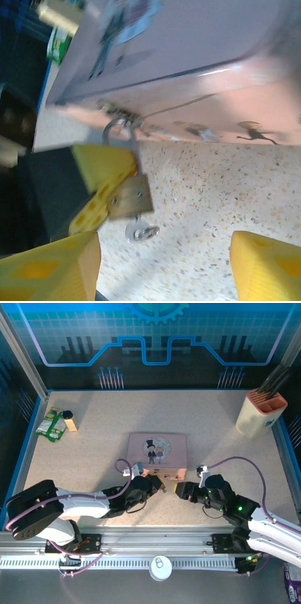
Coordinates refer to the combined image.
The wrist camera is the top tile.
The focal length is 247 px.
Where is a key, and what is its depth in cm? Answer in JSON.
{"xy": [140, 231], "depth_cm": 15.2}
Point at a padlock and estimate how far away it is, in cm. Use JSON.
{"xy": [130, 195], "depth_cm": 15.8}
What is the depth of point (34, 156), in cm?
15.4
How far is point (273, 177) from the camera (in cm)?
17.5
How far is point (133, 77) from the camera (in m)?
0.139
